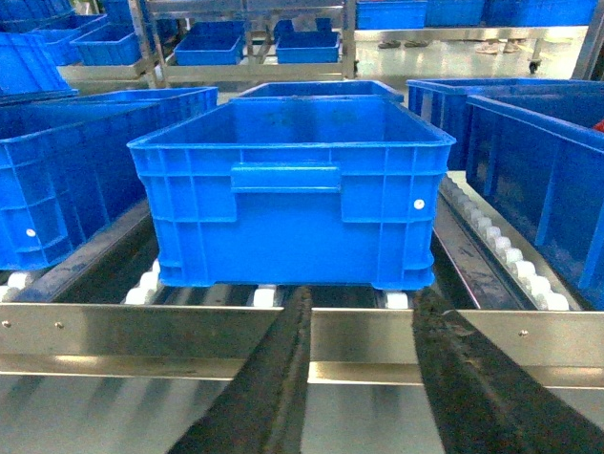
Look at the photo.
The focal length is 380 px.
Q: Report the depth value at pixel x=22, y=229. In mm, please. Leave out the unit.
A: 456
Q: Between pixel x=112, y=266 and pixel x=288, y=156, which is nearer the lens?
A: pixel x=288, y=156
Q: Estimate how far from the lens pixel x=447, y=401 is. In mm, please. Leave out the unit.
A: 76
